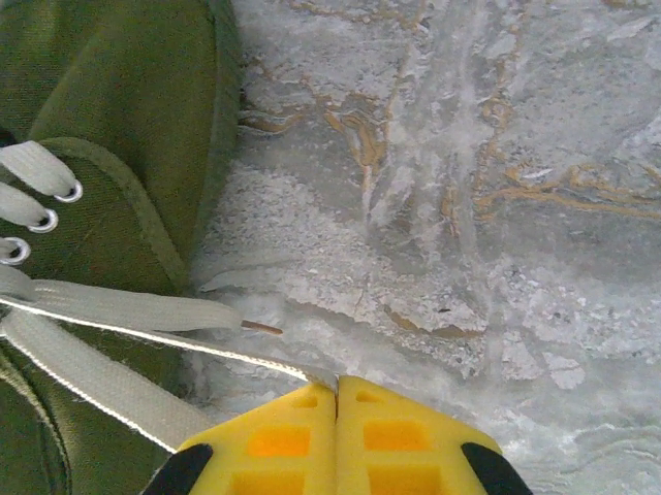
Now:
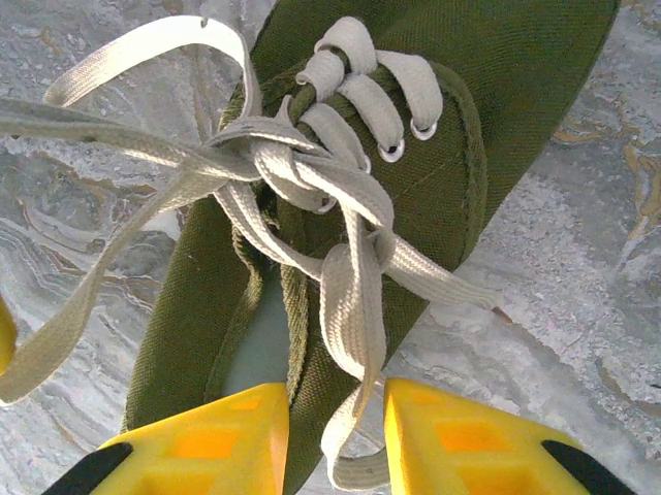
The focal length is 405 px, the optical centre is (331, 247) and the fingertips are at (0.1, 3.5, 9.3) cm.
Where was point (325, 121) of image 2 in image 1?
out of view
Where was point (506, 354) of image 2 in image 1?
[309, 333]
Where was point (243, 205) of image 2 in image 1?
out of view
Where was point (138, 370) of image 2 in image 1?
out of view
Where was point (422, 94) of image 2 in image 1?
[39, 172]
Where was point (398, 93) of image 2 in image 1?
[17, 181]
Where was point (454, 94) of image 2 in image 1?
[82, 155]
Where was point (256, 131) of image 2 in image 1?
out of view
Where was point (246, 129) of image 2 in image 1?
out of view
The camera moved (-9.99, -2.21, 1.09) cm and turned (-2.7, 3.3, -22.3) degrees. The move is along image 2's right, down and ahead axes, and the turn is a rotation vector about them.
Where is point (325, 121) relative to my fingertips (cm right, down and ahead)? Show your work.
In image 1: out of view, so can't triangulate
Depth by eye ≈ 9.2 cm
Right of the camera = (x - centre x) · depth / focal length = (325 - 331) · 9.2 / 405 = -0.1 cm
Down from the camera = (y - centre y) · depth / focal length = (121 - 247) · 9.2 / 405 = -2.9 cm
From the fingertips = (right, down, depth) - fingertips = (-0.1, -2.9, 9.2) - (0.1, 3.5, 9.3) = (-0.2, -6.4, -0.1) cm
Would closing now pinch that exact spot? no
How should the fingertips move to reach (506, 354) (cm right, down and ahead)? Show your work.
In image 1: (309, 333)
Lens distortion: small
Corrected for the turn = (309, 333) rotated by (2.7, -3.3, 22.3) degrees = (259, 295)
Parallax in x = 259 - 506 = -247 px
Pixels from centre = 259 - 331 = -72 px
Depth = (focal length · move right - pixels from centre · move ahead) / parallax = (405 · (-9.99) - (-72) · 1.09) / (-247) = (-4045.95 - (-78.48)) / (-247) = -3967.47 / (-247) = 16.1 cm
Right of the camera = (x - centre x) · depth / focal length = (506 - 331) · 16.1 / 405 = 7.0 cm
Down from the camera = (y - centre y) · depth / focal length = (354 - 247) · 16.1 / 405 = 4.3 cm
From the fingertips = (right, down, depth) - fingertips = (7.0, 4.3, 16.1) - (0.1, 3.5, 9.3) = (6.9, 0.8, 6.8) cm
Would closing now pinch that exact spot? no
